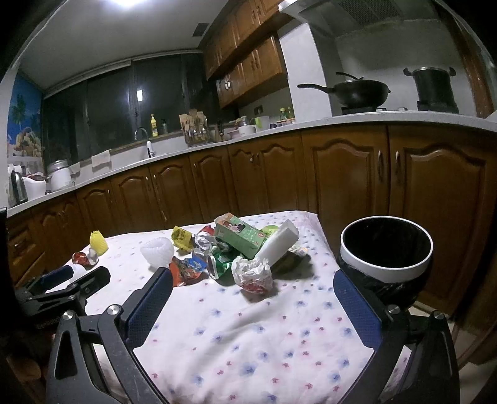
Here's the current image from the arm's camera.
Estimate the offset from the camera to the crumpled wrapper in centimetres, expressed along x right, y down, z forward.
(0.2, 8.6, 25.7)
